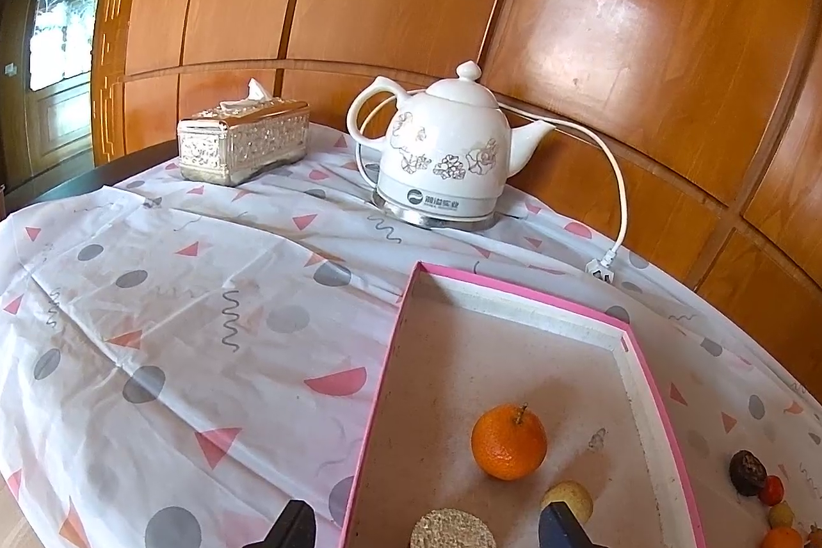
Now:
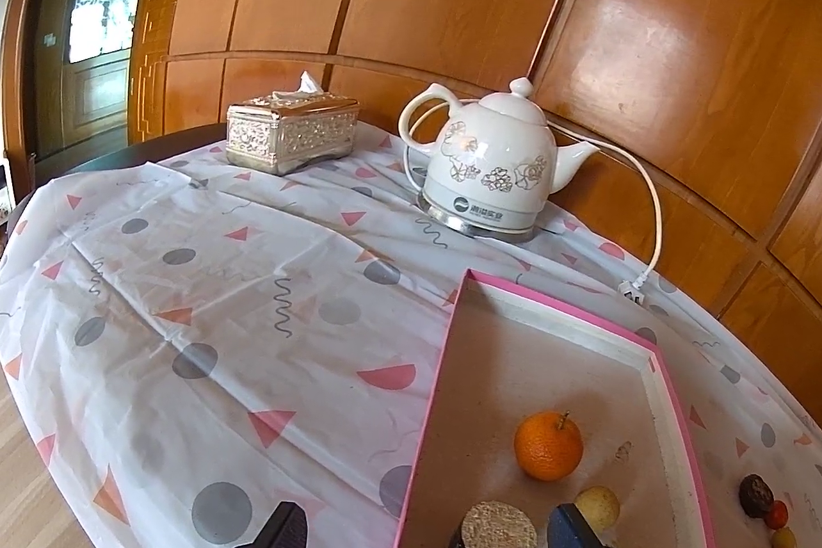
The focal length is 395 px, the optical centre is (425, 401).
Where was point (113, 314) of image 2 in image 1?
[68, 344]
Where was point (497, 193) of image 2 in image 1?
[451, 181]
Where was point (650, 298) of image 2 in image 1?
[621, 275]
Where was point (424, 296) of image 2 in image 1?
[376, 294]
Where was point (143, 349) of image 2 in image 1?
[95, 377]
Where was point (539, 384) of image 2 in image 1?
[500, 376]
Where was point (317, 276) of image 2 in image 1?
[264, 285]
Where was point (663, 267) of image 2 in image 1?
[632, 242]
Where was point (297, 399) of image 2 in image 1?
[242, 414]
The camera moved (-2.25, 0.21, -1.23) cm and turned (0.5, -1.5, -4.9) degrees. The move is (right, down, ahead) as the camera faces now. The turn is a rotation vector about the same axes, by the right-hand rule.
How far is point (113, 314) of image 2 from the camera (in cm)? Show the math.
In image 1: (68, 344)
Lens distortion: too large to triangulate
Estimated depth ≈ 21.6 cm
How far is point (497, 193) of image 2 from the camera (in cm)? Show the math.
In image 1: (451, 181)
Lens distortion: too large to triangulate
Estimated depth ≈ 37.9 cm
